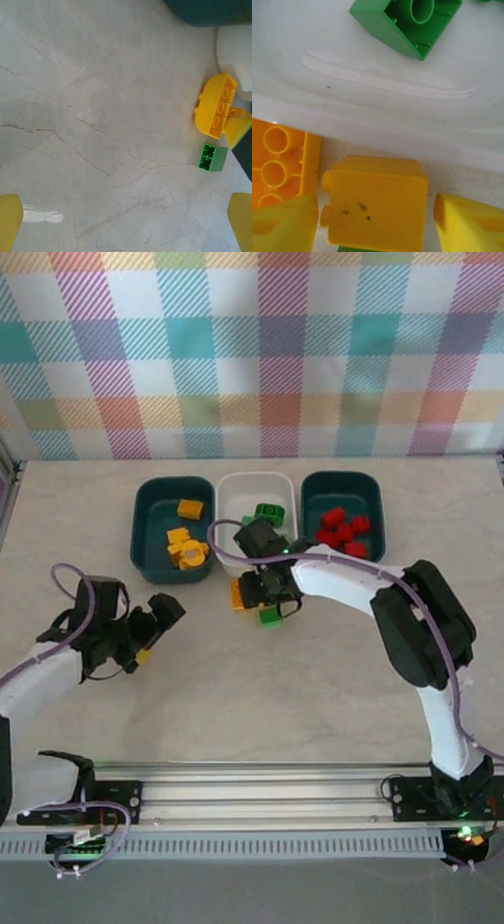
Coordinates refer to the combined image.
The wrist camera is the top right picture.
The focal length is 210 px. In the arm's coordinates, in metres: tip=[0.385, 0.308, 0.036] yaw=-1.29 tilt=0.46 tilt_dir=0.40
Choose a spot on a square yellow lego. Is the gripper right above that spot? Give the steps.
Square yellow lego: pixel (374, 207)
Going straight down, the gripper lands at: (375, 204)
Gap right in the image ≈ 0.000 m
Gap up in the image ≈ 0.003 m
Image right, in the arm's axes = (cos(yaw), sin(yaw)) = (cos(-1.29), sin(-1.29)) = (0.277, -0.961)
Image up, in the arm's axes = (-sin(yaw), cos(yaw)) = (0.961, 0.277)
Move = gap right · image right + gap up · image up = 0.000 · (0.277, -0.961) + 0.003 · (0.961, 0.277) = (0.003, 0.001) m
Target = tip + move = (0.385, 0.308) + (0.003, 0.001) = (0.388, 0.309) m
Distance to move = √(0.003² + 0.001²) = 0.003 m
Lined up (within 0.02 m)? 0.003 < 0.02, so yes
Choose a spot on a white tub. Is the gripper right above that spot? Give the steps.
White tub: pixel (390, 105)
Going straight down, the gripper lands at: (375, 204)
Gap right in the image ≈ 0.007 m
Gap up in the image ≈ 0.046 m
Image right, in the arm's axes = (cos(yaw), sin(yaw)) = (cos(-1.29), sin(-1.29)) = (0.277, -0.961)
Image up, in the arm's axes = (-sin(yaw), cos(yaw)) = (0.961, 0.277)
Move = gap right · image right + gap up · image up = 0.007 · (0.277, -0.961) + 0.046 · (0.961, 0.277) = (0.046, 0.006) m
Target = tip + move = (0.385, 0.308) + (0.046, 0.006) = (0.431, 0.314) m
Distance to move = √(0.046² + 0.006²) = 0.046 m
Lined up (within 0.02 m)? 0.046 ≥ 0.02, so no
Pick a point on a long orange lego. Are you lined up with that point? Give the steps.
Long orange lego: pixel (272, 165)
Going straight down, the gripper lands at: (375, 204)
Gap right in the image ≈ -0.048 m
Gap up in the image ≈ 0.017 m
Image right, in the arm's axes = (cos(yaw), sin(yaw)) = (cos(-1.29), sin(-1.29)) = (0.277, -0.961)
Image up, in the arm's axes = (-sin(yaw), cos(yaw)) = (0.961, 0.277)
Move = gap right · image right + gap up · image up = -0.048 · (0.277, -0.961) + 0.017 · (0.961, 0.277) = (0.003, 0.051) m
Target = tip + move = (0.385, 0.308) + (0.003, 0.051) = (0.388, 0.359) m
Distance to move = √(0.003² + 0.051²) = 0.051 m
Lined up (within 0.02 m)? 0.051 ≥ 0.02, so no
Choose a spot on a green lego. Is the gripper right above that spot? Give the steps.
Green lego: pixel (409, 23)
Going straight down, the gripper lands at: (375, 204)
Gap right in the image ≈ 0.016 m
Gap up in the image ≈ 0.080 m
Image right, in the arm's axes = (cos(yaw), sin(yaw)) = (cos(-1.29), sin(-1.29)) = (0.277, -0.961)
Image up, in the arm's axes = (-sin(yaw), cos(yaw)) = (0.961, 0.277)
Move = gap right · image right + gap up · image up = 0.016 · (0.277, -0.961) + 0.080 · (0.961, 0.277) = (0.081, 0.007) m
Target = tip + move = (0.385, 0.308) + (0.081, 0.007) = (0.466, 0.315) m
Distance to move = √(0.081² + 0.007²) = 0.081 m
Lined up (within 0.02 m)? 0.081 ≥ 0.02, so no
